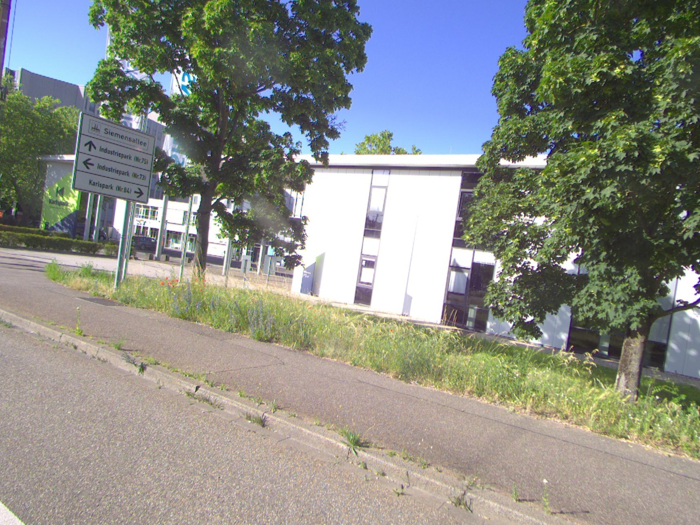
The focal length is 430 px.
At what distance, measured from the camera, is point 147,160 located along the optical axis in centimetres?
1190

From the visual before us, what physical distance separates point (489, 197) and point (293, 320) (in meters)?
5.62

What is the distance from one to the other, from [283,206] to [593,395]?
1205 centimetres

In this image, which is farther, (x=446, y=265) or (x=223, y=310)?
(x=446, y=265)

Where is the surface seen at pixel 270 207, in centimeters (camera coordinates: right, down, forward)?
(-316, -209, 1734)

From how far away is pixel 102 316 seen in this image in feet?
26.8

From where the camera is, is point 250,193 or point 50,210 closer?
point 250,193

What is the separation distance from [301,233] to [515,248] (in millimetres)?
8171

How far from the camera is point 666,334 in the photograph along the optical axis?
1667 centimetres

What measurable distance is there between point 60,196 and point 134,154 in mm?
43134

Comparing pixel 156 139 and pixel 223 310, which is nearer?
pixel 223 310

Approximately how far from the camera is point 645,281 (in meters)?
7.13

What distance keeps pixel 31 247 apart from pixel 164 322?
26364 millimetres

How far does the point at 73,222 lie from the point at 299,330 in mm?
47364

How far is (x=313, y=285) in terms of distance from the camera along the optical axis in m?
26.5

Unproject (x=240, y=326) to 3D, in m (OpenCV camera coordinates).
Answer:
(-2.12, 1.20, 8.45)

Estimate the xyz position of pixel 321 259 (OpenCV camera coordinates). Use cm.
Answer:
(-174, -18, 2649)

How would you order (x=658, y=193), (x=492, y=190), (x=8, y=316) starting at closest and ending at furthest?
1. (x=658, y=193)
2. (x=8, y=316)
3. (x=492, y=190)

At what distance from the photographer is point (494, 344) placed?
16474 mm

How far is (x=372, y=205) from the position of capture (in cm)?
2479

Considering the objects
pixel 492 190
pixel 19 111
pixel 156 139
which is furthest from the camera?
pixel 19 111

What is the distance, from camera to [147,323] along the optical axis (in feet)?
27.0

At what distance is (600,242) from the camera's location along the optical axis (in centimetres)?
596
